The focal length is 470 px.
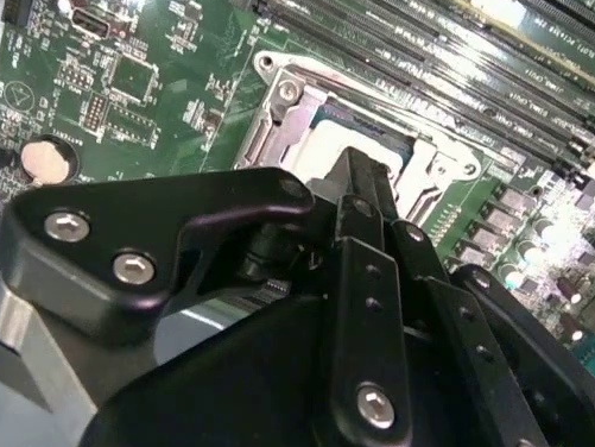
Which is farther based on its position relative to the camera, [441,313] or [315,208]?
[315,208]

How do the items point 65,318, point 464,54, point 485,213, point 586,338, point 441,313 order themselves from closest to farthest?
1. point 65,318
2. point 441,313
3. point 464,54
4. point 485,213
5. point 586,338

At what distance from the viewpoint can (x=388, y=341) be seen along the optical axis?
76mm

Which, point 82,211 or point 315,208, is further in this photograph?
point 315,208

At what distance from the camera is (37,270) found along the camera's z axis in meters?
0.068

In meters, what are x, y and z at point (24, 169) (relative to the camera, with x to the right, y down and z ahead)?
(-0.119, -0.024, 0.211)

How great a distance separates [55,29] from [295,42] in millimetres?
94

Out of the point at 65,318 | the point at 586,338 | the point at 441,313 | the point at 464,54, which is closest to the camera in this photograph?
the point at 65,318

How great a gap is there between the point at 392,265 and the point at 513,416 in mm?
36

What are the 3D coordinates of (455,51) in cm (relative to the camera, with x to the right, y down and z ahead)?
(6.1, -6.6, 17.4)

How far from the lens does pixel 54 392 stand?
0.231 feet

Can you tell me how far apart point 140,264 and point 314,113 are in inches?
4.92

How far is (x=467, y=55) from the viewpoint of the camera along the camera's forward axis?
6.86 inches

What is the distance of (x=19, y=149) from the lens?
20.8 cm

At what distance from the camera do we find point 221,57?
18.4cm

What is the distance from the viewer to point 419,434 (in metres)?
0.071

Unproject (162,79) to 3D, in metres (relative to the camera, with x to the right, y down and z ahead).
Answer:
(-0.054, -0.058, 0.190)

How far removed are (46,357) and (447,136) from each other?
164mm

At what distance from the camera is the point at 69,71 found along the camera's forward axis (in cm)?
19.2

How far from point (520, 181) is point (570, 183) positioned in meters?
0.021

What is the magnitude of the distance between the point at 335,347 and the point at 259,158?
134mm

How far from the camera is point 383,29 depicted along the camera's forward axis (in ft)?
0.566
